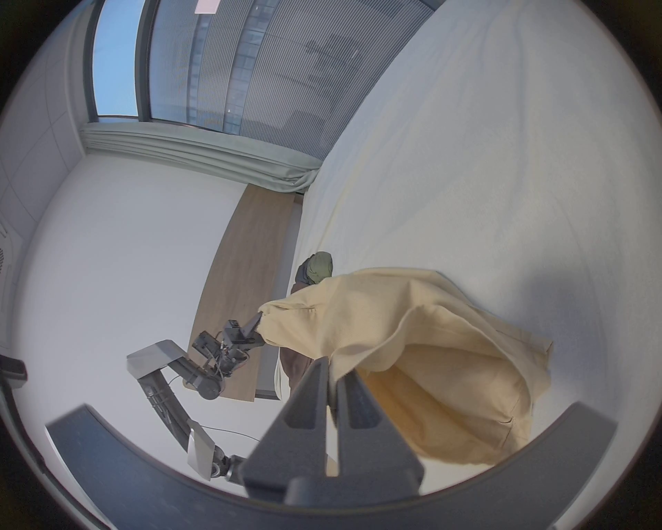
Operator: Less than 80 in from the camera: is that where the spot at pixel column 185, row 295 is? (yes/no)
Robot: Yes
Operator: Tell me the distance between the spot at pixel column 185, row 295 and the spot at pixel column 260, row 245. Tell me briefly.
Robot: They're about 21.7 in apart.
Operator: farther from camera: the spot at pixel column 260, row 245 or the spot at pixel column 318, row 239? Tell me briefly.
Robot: That would be the spot at pixel column 260, row 245.
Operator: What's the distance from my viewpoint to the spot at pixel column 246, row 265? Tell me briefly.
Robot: Estimated at 40.8 in.
